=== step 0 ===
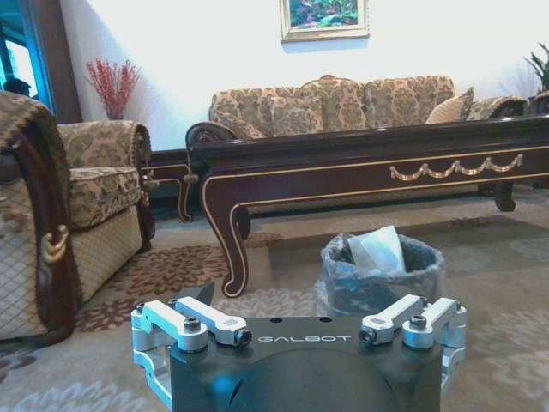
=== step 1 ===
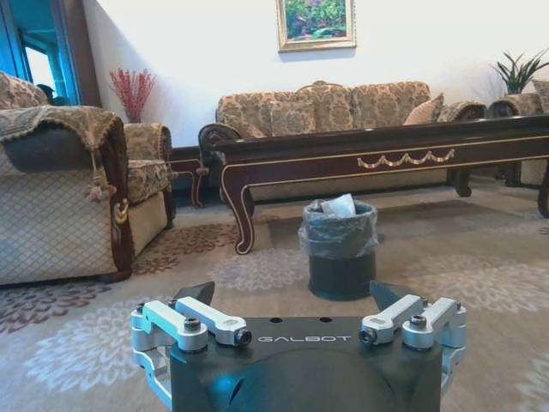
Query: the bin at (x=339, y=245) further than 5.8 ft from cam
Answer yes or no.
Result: no
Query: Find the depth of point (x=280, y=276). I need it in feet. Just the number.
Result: 4.2
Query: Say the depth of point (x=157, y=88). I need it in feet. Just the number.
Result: 11.0
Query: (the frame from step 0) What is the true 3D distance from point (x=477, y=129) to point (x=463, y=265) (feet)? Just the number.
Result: 1.6
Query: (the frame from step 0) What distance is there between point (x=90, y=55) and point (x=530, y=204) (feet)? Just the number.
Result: 11.4
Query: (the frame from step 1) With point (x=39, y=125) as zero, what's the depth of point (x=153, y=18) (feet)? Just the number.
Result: 7.1
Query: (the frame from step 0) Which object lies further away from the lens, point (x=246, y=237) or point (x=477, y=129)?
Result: point (x=246, y=237)
